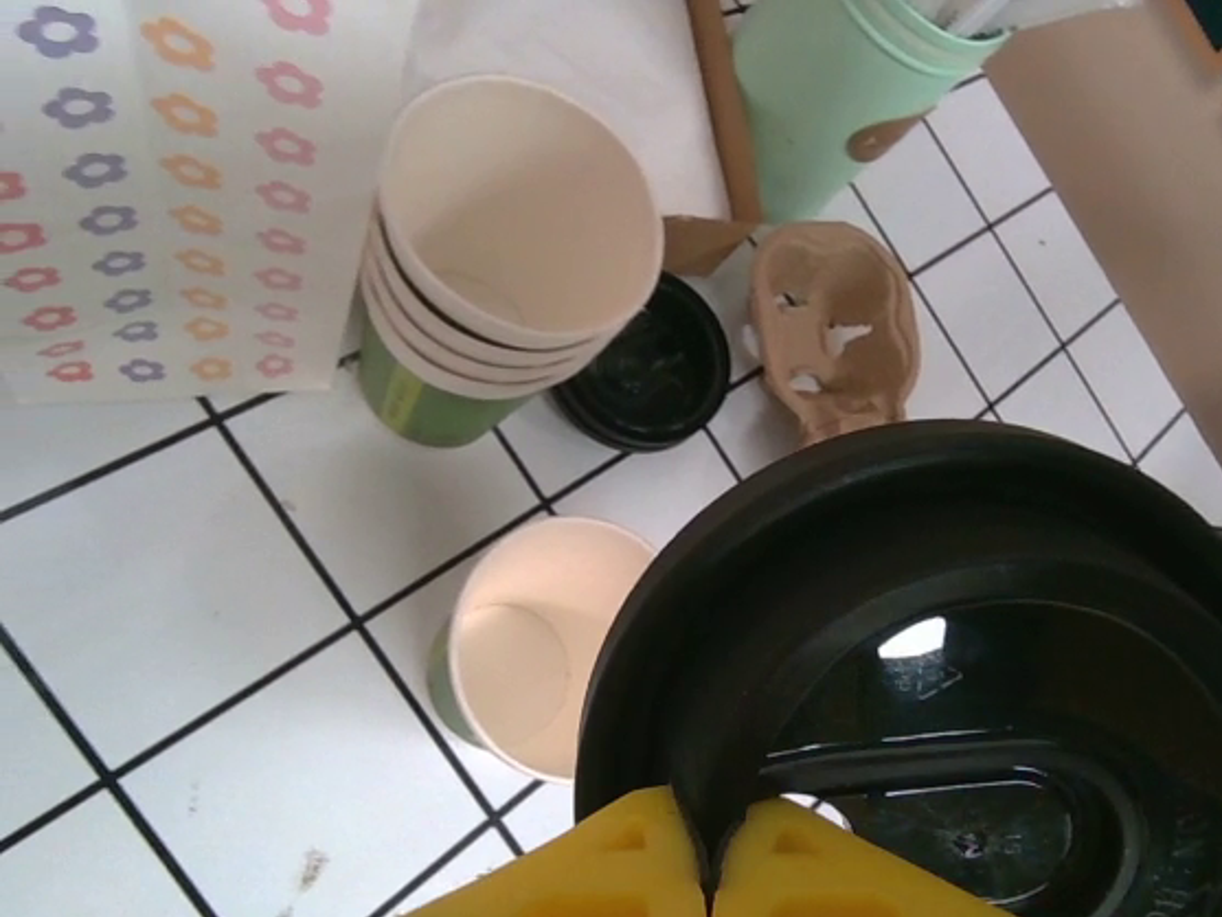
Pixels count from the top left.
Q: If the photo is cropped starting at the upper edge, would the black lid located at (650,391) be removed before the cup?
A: No
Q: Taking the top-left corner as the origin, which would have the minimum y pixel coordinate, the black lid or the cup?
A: The cup
